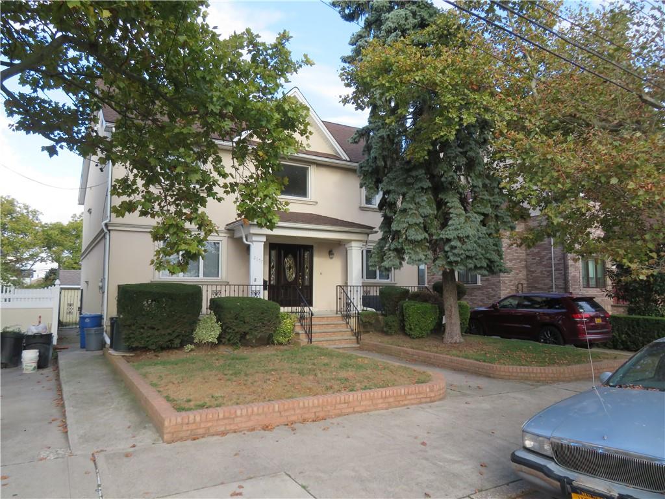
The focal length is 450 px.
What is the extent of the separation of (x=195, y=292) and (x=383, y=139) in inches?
253

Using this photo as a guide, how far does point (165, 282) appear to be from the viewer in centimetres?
1209

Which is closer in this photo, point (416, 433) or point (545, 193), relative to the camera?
point (416, 433)

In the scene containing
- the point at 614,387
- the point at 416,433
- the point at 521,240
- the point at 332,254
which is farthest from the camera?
the point at 332,254

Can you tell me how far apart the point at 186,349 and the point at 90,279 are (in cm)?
990

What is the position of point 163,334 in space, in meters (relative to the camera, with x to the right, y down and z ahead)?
(-3.83, 1.94, 10.16)

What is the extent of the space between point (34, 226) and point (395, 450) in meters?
46.2

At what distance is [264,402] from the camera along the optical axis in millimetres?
6047

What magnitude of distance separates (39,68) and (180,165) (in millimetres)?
2690

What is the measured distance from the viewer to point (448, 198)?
11664 millimetres

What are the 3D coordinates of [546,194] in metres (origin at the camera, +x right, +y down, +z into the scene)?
(4.95, -1.27, 10.34)

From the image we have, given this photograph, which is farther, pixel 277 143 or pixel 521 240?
pixel 521 240

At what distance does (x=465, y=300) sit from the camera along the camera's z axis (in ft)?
66.9

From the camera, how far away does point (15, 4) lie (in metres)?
6.10

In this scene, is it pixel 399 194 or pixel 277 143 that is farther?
pixel 399 194

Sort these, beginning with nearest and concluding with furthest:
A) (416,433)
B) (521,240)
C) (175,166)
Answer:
(416,433) → (175,166) → (521,240)

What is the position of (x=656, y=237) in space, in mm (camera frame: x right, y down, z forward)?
(5447, -202, 7520)

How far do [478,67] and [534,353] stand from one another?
6838 mm

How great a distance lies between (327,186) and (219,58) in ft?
30.2

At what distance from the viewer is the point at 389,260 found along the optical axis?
1184cm

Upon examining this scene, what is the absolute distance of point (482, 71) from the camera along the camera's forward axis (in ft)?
33.4

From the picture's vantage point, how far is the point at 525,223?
12836 millimetres

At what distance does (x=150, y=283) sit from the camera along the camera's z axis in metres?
10.8
